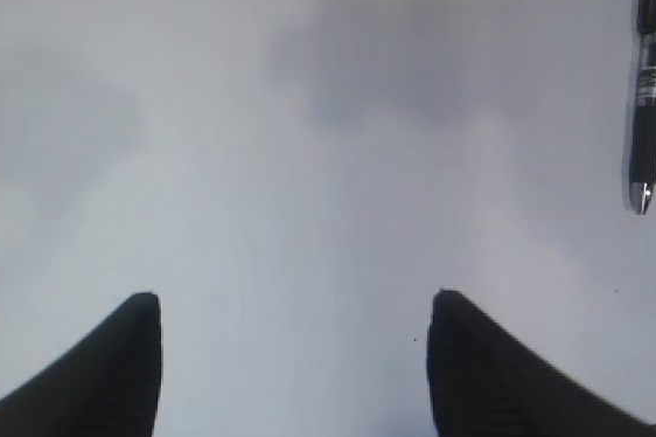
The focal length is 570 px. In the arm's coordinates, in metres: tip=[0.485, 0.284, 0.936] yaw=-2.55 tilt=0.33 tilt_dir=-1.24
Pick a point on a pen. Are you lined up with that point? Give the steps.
Pen: pixel (641, 151)
Going straight down, the gripper lands at: (262, 228)
Offset right in the picture ~ 0.189 m
Offset up in the picture ~ 0.039 m
Picture right, in the arm's axes = (cos(yaw), sin(yaw)) = (cos(-2.55), sin(-2.55)) = (-0.830, -0.558)
Picture up, in the arm's axes = (-sin(yaw), cos(yaw)) = (0.558, -0.830)
Move = offset right * picture right + offset up * picture up = 0.189 * (-0.830, -0.558) + 0.039 * (0.558, -0.830) = (-0.135, -0.138) m
Goal = tip + move = (0.485, 0.284) + (-0.135, -0.138) = (0.350, 0.146) m
Length of the move = sqrt((-0.135)**2 + (-0.138)**2) = 0.193 m
Lined up (within 0.02 m)? 0.193 >= 0.02, so no
